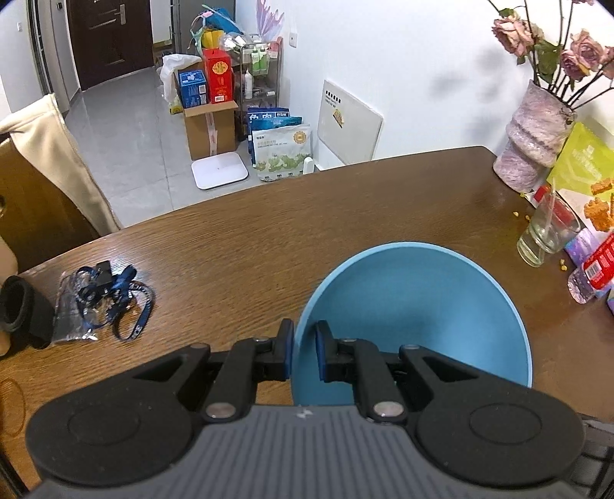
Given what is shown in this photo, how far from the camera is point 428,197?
1.425ft

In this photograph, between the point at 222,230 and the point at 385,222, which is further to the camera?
the point at 385,222

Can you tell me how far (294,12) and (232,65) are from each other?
50.3cm

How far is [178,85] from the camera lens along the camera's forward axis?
1.304 meters

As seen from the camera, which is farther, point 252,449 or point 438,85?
point 438,85

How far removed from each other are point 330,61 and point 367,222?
3.583 ft

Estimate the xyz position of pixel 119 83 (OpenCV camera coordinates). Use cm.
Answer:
(-255.4, -236.2, 274.4)

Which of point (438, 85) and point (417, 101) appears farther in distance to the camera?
point (417, 101)

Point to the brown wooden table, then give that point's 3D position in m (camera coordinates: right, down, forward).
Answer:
[250, 238], at (-0.070, -0.022, 0.348)

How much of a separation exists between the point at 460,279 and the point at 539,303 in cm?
30.1

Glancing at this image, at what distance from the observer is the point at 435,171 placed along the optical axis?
490 mm

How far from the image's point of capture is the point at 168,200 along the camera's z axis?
4.708ft

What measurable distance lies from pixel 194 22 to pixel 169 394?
8.450 ft

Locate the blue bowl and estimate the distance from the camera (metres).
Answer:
[415,303], 0.189 metres

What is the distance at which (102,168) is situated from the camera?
160.4 cm

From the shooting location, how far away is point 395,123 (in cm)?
90.3

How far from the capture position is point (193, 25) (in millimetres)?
1598

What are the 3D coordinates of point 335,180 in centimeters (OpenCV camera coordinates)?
(4.4, -11.6, 43.2)

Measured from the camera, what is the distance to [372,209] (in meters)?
0.401
